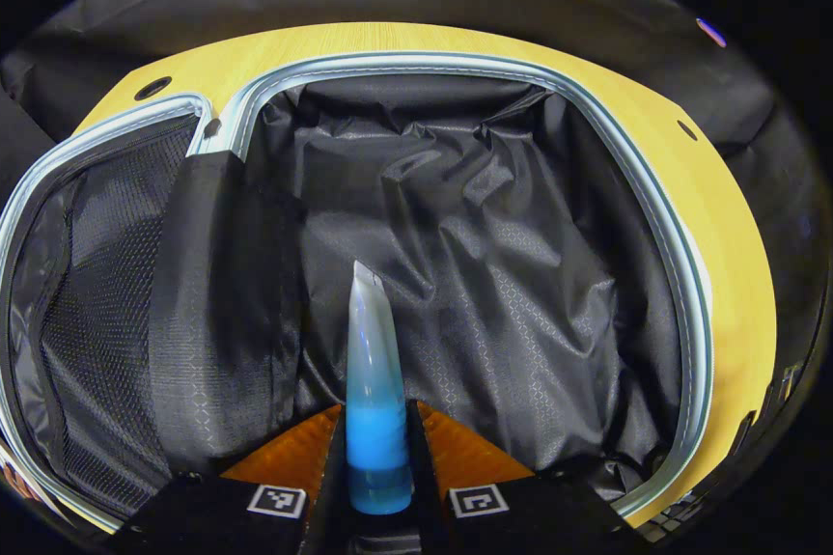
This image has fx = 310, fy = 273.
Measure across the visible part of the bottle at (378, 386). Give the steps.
True span: about 2.4 cm
Edges: (347, 389), (403, 385)
Apparent span = sqrt((403 - 347)^2 + (389 - 385)^2) = 56 px
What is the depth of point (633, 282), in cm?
14.2
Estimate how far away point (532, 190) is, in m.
0.183
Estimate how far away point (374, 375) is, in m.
0.125
